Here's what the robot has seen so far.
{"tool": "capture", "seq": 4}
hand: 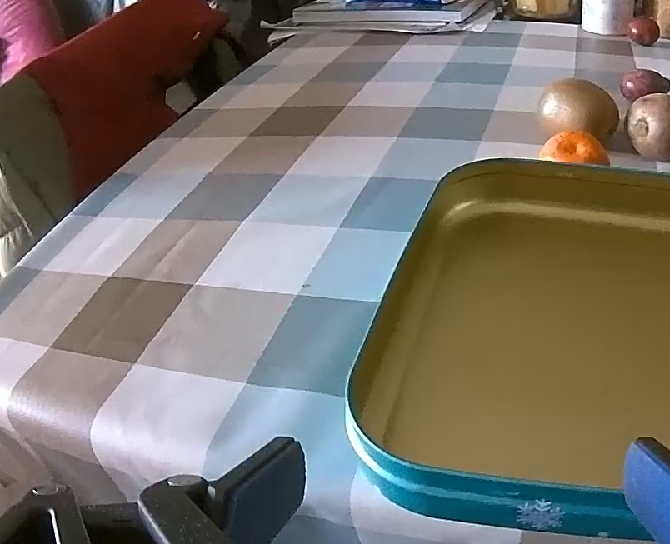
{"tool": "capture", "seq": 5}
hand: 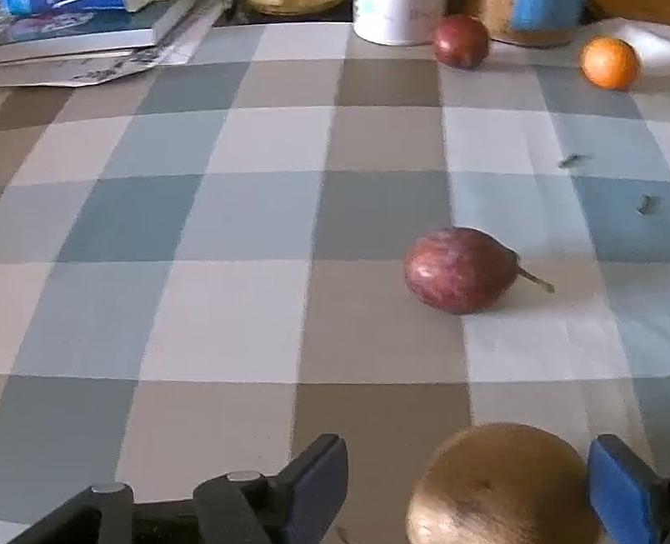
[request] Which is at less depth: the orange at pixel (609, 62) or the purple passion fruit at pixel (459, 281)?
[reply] the purple passion fruit
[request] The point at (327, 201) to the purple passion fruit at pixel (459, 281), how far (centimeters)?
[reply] 9.5 cm
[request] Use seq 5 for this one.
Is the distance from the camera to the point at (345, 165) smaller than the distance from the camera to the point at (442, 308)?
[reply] no
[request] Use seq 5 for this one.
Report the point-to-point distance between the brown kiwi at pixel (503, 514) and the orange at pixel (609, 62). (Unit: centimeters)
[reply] 31.3 cm
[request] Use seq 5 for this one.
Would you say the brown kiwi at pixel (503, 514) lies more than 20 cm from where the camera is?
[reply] no
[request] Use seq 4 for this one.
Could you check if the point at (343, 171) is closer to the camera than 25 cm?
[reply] no
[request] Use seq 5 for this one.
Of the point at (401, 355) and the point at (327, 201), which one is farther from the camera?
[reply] the point at (327, 201)
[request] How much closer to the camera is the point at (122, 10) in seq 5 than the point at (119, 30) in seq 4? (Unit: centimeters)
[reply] 17.7 cm
